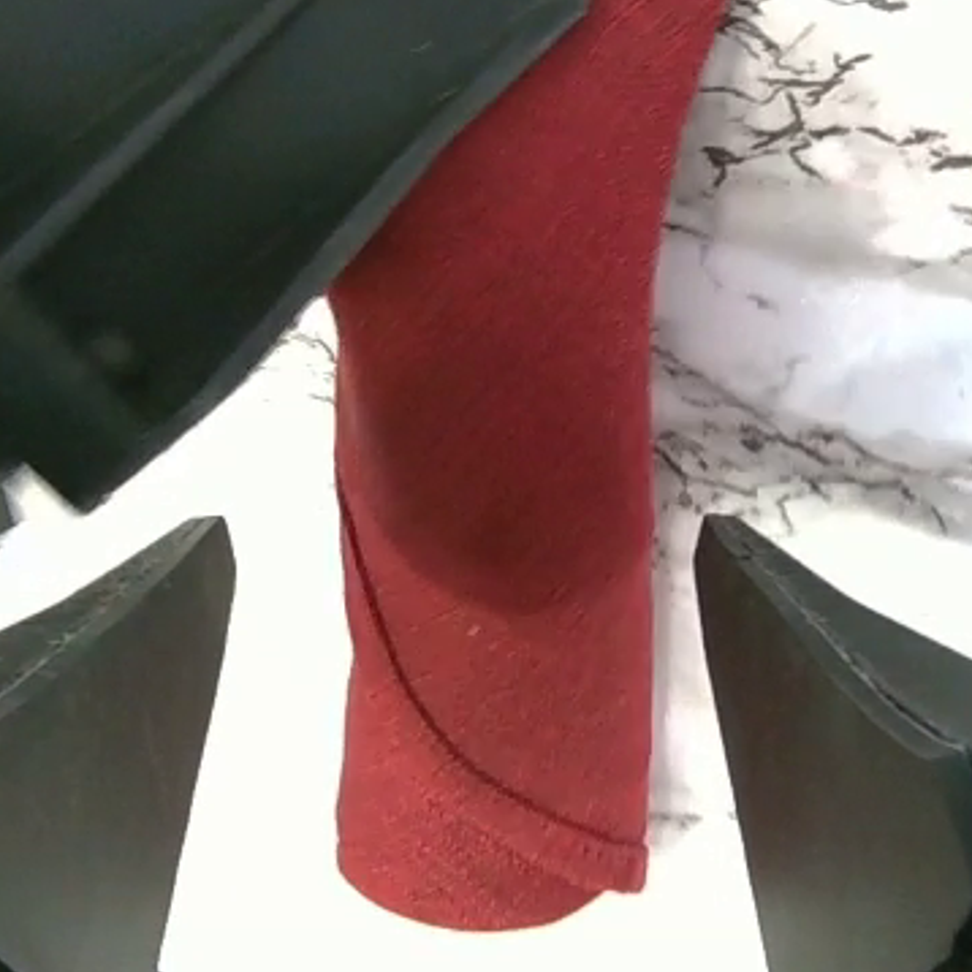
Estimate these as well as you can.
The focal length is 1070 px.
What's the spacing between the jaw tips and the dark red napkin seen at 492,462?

The dark red napkin seen at 492,462 is located 15 millimetres from the end effector's fingertips.

